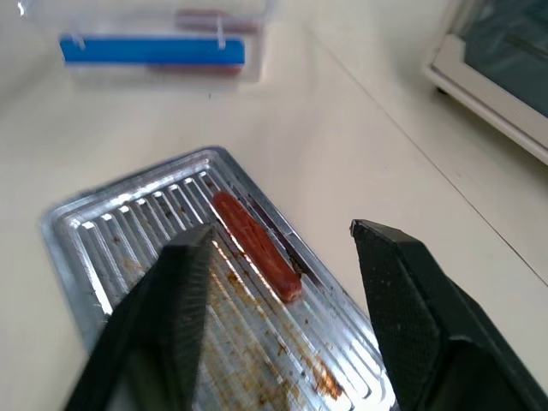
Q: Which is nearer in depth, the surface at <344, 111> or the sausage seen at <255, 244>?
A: sausage seen at <255, 244>
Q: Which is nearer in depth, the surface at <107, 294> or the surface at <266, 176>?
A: surface at <107, 294>
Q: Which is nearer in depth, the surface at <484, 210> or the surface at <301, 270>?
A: surface at <301, 270>
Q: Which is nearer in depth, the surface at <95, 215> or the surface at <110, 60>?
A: surface at <95, 215>
